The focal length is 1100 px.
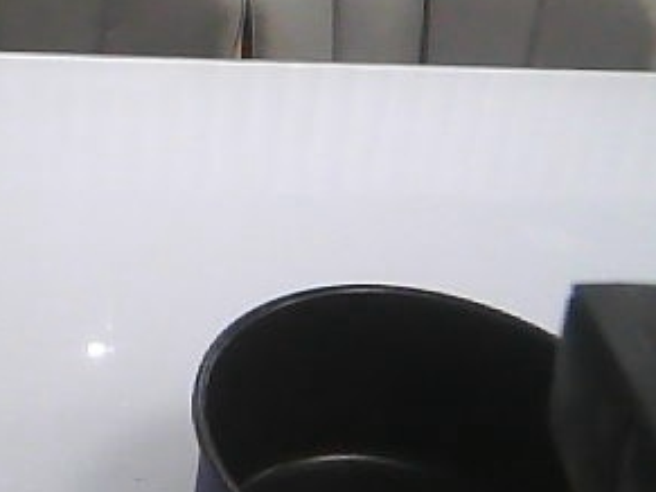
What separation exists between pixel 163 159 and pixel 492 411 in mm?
353

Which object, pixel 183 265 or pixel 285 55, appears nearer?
pixel 183 265

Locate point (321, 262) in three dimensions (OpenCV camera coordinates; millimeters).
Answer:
(-4, 10, 663)

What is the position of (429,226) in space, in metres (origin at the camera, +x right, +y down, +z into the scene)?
(0.065, -0.013, 0.723)

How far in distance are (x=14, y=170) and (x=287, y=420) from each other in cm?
31.2

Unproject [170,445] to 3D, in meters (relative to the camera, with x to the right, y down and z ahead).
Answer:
(-0.070, 0.087, 0.501)

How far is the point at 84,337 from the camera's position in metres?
0.560

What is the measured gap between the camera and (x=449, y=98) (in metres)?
0.926

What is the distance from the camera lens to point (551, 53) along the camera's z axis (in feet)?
4.137

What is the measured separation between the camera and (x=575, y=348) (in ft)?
0.354

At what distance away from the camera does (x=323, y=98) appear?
34.73 inches

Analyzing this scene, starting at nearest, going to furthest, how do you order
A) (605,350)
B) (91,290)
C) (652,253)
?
(605,350) → (91,290) → (652,253)

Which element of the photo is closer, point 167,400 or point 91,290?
point 167,400

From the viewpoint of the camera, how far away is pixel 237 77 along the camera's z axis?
89.3 centimetres

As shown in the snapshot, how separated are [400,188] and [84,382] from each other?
304mm

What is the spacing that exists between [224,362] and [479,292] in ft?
0.896

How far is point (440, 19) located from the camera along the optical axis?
1272 mm

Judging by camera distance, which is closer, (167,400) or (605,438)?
(605,438)

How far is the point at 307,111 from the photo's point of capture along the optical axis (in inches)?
33.67

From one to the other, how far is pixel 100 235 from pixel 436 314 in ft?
0.842

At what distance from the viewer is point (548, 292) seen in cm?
67.6

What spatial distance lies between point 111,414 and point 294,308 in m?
0.113

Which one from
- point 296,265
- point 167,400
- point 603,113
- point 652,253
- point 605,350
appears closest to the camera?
point 605,350
